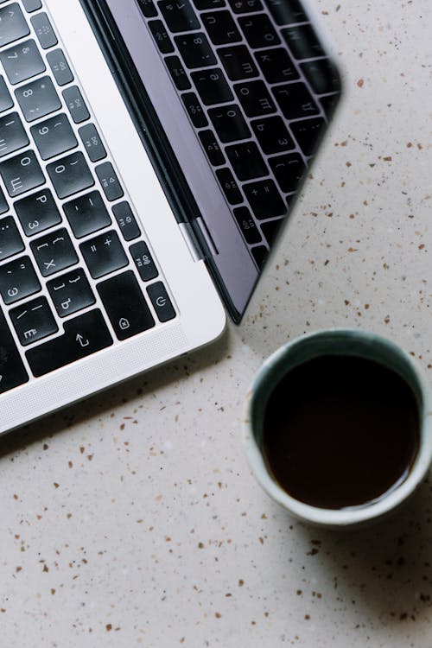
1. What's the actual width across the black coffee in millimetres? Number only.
64
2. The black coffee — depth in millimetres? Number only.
467
